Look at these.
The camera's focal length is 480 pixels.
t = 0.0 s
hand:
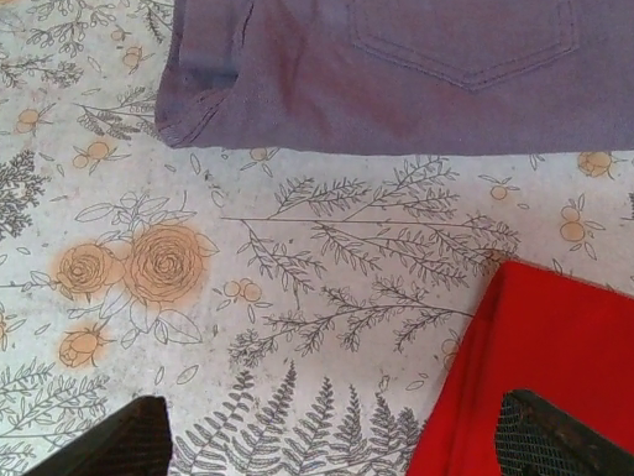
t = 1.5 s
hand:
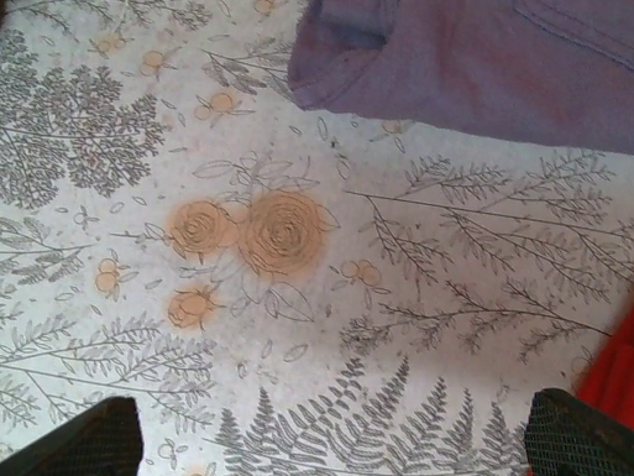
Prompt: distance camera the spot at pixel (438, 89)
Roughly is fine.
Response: 8 inches

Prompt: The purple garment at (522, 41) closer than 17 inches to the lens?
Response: Yep

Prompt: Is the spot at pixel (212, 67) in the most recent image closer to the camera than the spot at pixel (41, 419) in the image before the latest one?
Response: Nope

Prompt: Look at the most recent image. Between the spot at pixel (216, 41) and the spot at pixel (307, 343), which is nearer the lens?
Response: The spot at pixel (307, 343)

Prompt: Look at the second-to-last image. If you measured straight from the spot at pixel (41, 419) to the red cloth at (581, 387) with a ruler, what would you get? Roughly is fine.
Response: 10 inches

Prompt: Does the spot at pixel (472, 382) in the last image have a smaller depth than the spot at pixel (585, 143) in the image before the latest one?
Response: Yep

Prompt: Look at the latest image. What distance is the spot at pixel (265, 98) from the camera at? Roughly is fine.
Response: 10 inches

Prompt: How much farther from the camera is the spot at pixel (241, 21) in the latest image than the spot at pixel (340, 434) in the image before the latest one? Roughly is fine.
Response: 2 inches

